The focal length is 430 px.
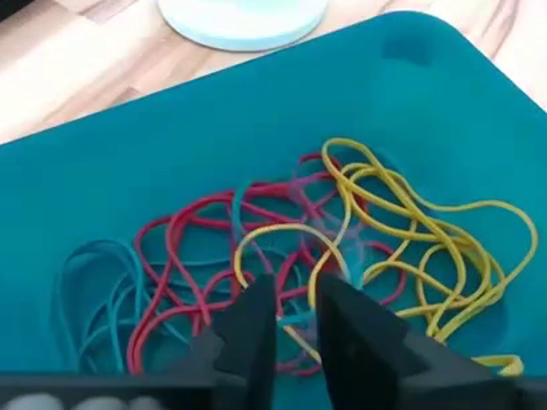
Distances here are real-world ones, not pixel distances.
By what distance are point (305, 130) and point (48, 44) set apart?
6.31 inches

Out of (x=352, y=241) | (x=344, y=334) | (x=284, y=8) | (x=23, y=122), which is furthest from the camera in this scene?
(x=284, y=8)

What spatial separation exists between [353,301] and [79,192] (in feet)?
0.342

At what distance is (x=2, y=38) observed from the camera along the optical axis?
24.3 cm

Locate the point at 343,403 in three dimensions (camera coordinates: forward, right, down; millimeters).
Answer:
(84, 14, 39)

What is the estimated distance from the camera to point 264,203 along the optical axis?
0.612ft

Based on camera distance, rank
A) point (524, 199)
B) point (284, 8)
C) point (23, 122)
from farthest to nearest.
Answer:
1. point (284, 8)
2. point (23, 122)
3. point (524, 199)

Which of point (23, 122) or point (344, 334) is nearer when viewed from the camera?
point (344, 334)

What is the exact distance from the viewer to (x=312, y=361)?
15.6cm

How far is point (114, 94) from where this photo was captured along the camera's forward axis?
226 millimetres

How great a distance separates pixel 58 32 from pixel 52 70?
3.1 cm

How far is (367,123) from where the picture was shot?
202 mm

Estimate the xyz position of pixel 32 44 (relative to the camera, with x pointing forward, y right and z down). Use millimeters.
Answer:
(241, -136, -90)

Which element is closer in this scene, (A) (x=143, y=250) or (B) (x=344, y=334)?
(B) (x=344, y=334)

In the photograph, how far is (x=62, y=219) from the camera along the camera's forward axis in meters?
0.150

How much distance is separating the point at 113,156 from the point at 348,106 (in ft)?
0.337

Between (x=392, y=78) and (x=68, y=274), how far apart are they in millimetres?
153

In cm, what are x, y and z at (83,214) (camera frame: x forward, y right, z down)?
(15.5, -6.9, 0.3)

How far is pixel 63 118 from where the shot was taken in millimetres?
215

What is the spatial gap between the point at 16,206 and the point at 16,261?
0.022 m

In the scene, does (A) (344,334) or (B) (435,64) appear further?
(B) (435,64)

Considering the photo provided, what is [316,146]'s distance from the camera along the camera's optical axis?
0.654 ft

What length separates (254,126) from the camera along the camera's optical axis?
172 millimetres
